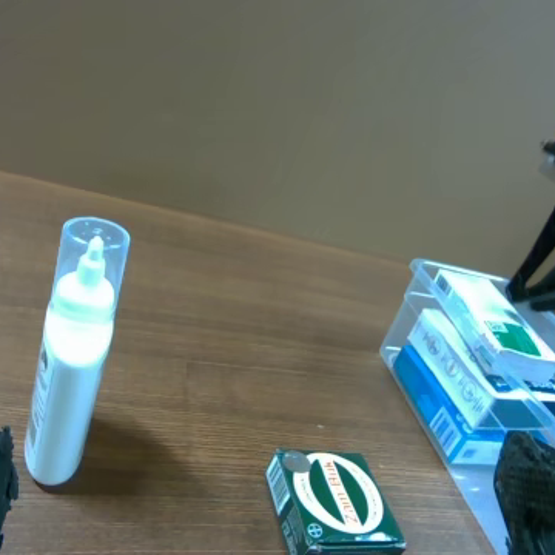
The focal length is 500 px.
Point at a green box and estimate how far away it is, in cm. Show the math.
Pixel: (327, 500)
Endpoints: (273, 501), (384, 501)
Size in pixels = 384 − 273 = 111 px
Actual size ≈ 6.5 cm
Distance from the camera = focal length × actual size / size in pixels = 500 × 6.5 / 111 = 29.3 cm
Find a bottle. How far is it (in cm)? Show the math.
Pixel: (77, 336)
Endpoints: (41, 346), (105, 358)
Size in pixels = √((105 − 41)² + (358 − 346)²) = 65 px
Actual size ≈ 2.8 cm
Distance from the camera = focal length × actual size / size in pixels = 500 × 2.8 / 65 = 21.5 cm
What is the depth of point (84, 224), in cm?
22.2
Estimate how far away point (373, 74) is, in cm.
56.3
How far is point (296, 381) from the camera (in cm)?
40.8
